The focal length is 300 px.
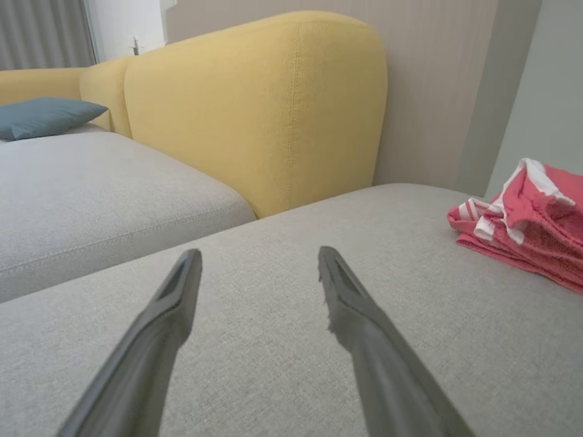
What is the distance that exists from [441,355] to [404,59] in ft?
2.186

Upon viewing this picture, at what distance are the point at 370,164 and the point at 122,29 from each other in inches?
86.32

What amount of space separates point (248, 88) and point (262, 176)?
17.7 centimetres

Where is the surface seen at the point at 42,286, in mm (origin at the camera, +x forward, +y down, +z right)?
(370, 96, -351)

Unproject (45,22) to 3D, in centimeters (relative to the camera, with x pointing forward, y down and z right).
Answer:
(246.4, -183.0, -225.5)

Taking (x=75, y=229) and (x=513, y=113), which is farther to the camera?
(x=513, y=113)

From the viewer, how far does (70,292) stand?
0.851 feet

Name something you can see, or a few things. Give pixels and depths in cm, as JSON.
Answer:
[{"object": "garment", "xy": [556, 236], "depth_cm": 28.4}, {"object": "blue cushion", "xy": [30, 116], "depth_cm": 114.8}, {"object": "yellow backrest", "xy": [259, 110], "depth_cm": 59.0}]

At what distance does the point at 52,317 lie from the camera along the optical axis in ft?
0.733

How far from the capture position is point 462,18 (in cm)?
59.4

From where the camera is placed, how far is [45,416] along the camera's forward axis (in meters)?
0.146

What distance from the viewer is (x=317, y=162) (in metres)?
0.613

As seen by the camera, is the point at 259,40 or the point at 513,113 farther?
the point at 513,113

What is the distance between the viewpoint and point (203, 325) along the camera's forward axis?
21.9cm

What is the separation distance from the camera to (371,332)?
72 mm

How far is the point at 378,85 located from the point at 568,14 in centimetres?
43.6

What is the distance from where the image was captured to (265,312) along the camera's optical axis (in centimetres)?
23.5

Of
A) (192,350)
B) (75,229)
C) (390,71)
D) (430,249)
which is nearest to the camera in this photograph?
(192,350)
